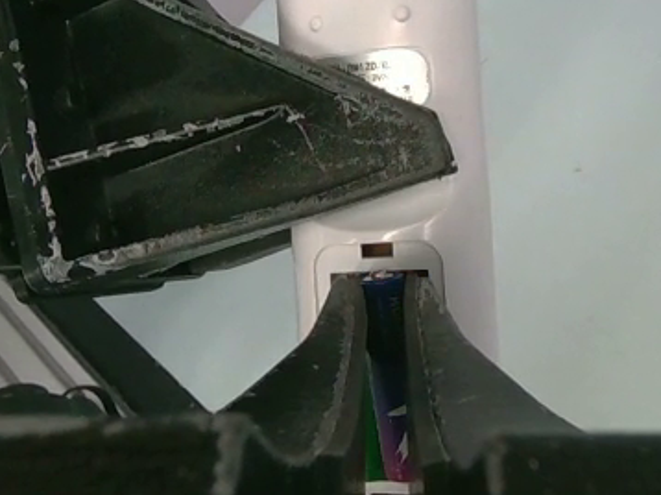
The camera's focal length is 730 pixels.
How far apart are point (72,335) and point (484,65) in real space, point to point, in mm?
roughly 377 millimetres
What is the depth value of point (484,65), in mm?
roughly 535 millimetres
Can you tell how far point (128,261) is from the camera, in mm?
roughly 149 millimetres
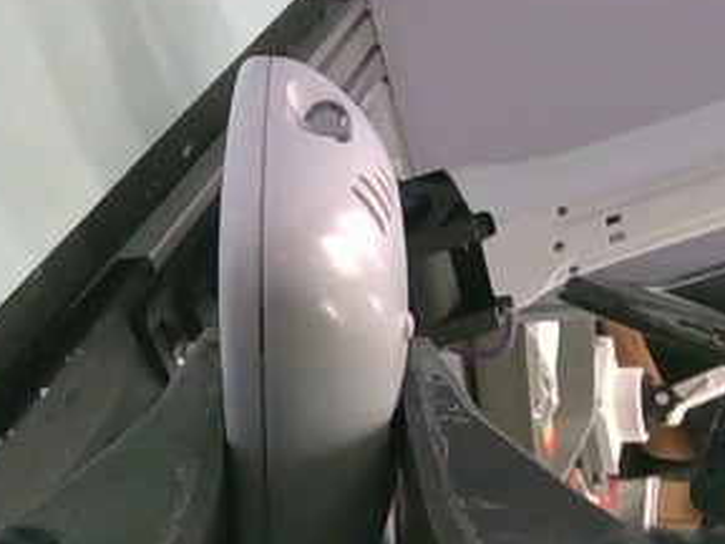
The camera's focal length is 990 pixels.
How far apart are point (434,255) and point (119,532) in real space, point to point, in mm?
roughly 404 millimetres
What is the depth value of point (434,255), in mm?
roughly 479 millimetres
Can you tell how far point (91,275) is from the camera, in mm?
roughly 458 millimetres
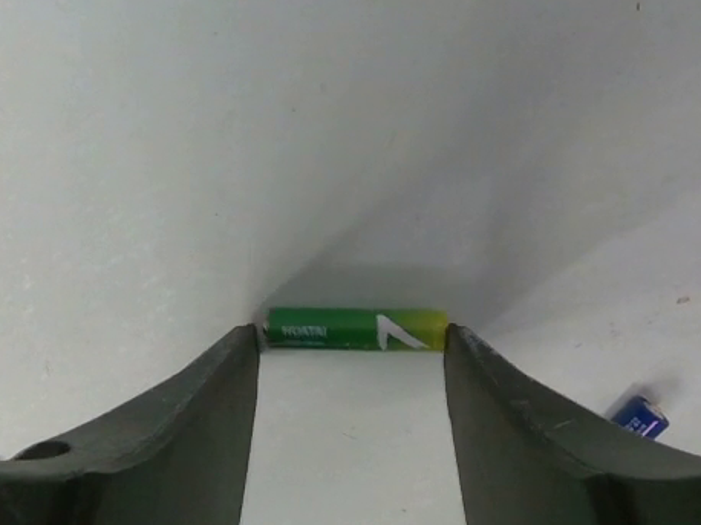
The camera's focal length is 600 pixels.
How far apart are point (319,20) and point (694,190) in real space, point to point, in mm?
roughly 93 millimetres
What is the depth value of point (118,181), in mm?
roughly 136 millimetres
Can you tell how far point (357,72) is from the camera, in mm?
roughly 126 millimetres
